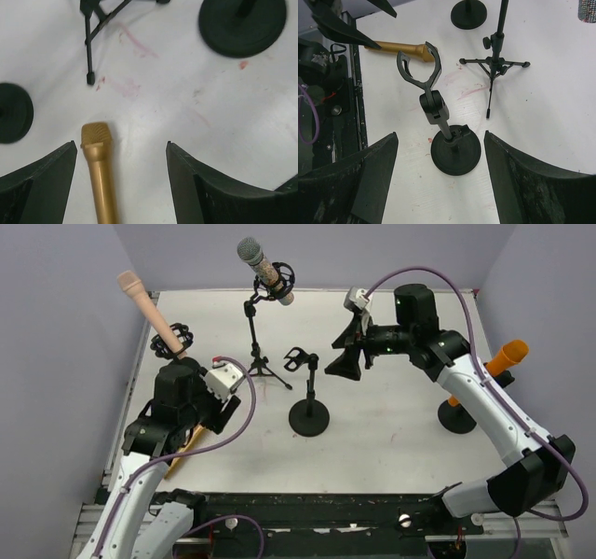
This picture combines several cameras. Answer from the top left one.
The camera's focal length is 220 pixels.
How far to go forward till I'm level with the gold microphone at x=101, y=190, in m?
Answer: 0.040
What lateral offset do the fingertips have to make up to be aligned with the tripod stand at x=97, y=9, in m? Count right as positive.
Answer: -0.040
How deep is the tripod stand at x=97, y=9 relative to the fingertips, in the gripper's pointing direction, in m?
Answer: 0.231
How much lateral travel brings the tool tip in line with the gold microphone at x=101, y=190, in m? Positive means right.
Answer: -0.035
